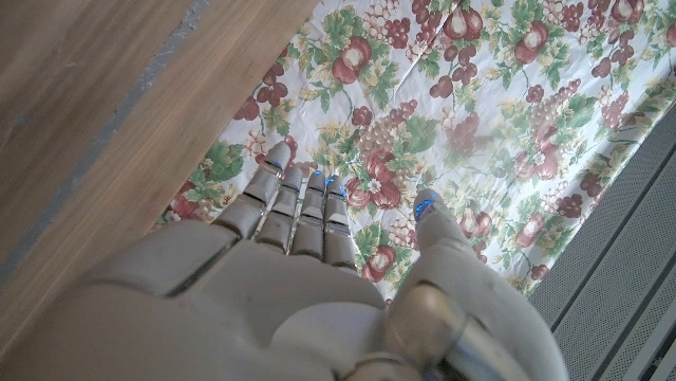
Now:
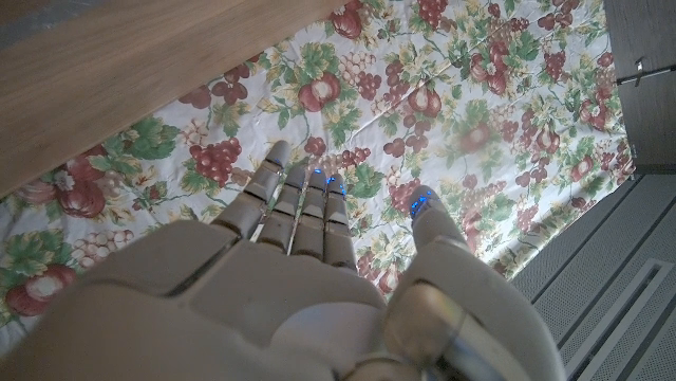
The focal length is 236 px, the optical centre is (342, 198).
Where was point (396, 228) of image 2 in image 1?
[463, 171]
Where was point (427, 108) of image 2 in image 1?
[467, 31]
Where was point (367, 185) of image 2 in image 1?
[422, 137]
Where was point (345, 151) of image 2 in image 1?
[392, 111]
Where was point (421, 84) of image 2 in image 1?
[454, 6]
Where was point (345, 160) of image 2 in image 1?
[394, 119]
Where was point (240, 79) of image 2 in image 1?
[277, 78]
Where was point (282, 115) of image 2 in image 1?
[323, 98]
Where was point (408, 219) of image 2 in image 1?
[473, 159]
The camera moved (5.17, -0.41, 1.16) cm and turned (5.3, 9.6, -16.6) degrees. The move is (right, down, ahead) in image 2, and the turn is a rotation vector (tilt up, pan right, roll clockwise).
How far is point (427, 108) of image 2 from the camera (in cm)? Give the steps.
Same point in image 1: (467, 31)
Lens distortion: small, but non-square pixels can throw off triangulation
Estimated depth ~ 56.8 cm
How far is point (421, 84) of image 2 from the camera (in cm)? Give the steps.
Same point in image 1: (454, 6)
Lens distortion: small, but non-square pixels can throw off triangulation
Estimated depth ~ 56.1 cm
